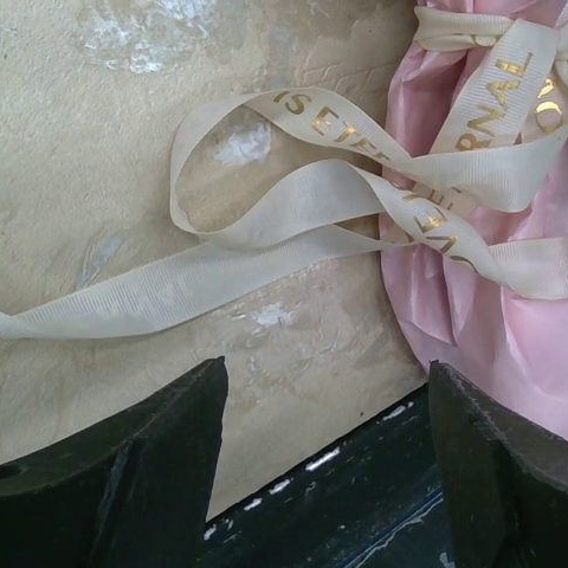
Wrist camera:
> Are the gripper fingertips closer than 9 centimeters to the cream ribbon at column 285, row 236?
Yes
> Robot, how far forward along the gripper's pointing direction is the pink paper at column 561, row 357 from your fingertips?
3.7 centimeters.
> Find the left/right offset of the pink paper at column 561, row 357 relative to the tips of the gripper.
Something like 9.3 centimeters to the right.
